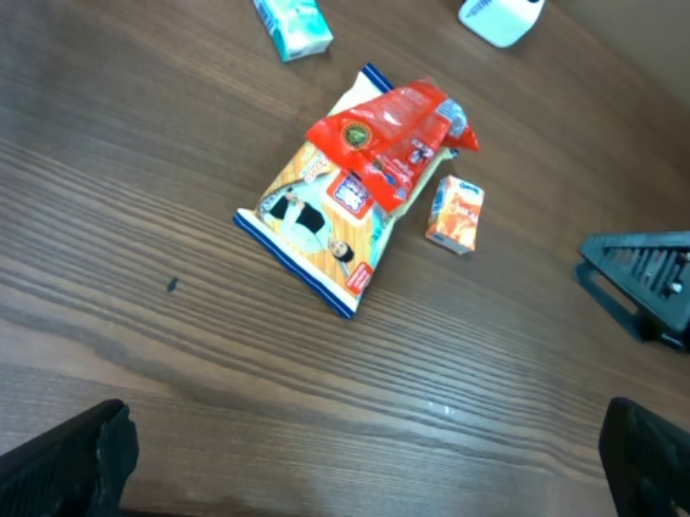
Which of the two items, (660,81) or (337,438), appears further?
(660,81)

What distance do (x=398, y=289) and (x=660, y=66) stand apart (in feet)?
2.092

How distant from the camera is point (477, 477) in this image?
487mm

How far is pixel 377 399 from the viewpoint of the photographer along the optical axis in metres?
0.451

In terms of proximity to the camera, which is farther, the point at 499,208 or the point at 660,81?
the point at 660,81

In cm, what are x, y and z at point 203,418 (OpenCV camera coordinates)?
(-11.4, 13.0, 38.4)

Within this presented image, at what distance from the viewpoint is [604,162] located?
66.4 cm

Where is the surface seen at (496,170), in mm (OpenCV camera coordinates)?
(187, -109, 566)

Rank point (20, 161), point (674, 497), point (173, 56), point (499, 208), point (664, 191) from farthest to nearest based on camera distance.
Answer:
point (664, 191), point (499, 208), point (173, 56), point (20, 161), point (674, 497)

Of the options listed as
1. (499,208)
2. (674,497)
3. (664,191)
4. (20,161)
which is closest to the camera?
(674,497)

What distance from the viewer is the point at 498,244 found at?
0.549 metres

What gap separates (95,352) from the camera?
1.179 feet

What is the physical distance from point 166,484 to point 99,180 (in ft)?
0.800

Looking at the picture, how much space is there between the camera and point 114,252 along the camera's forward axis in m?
0.375

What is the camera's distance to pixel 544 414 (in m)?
0.540

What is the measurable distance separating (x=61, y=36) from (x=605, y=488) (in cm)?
74.9

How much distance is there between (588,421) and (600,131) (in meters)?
0.413

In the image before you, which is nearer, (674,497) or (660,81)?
(674,497)

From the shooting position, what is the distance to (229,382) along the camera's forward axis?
0.396 meters

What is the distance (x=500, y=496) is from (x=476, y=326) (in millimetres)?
185

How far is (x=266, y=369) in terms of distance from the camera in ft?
1.349

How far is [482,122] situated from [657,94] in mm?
417

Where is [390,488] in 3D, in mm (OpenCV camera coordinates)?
(44, 221, 443)
